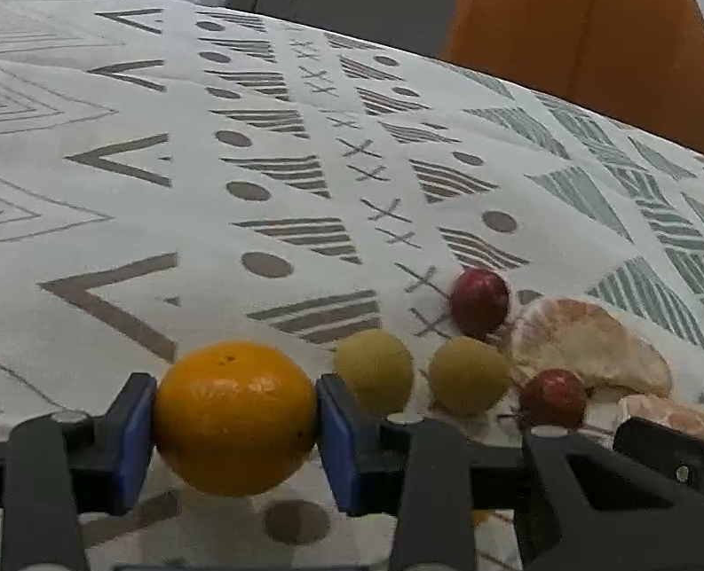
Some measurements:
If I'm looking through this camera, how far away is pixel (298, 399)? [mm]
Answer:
129
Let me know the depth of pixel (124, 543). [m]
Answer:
0.143
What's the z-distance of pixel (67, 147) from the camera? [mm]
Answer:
247
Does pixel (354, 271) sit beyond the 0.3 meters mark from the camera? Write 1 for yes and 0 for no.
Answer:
0
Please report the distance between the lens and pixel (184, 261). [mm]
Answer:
219
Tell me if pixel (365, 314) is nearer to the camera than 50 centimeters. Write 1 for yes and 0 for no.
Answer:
1
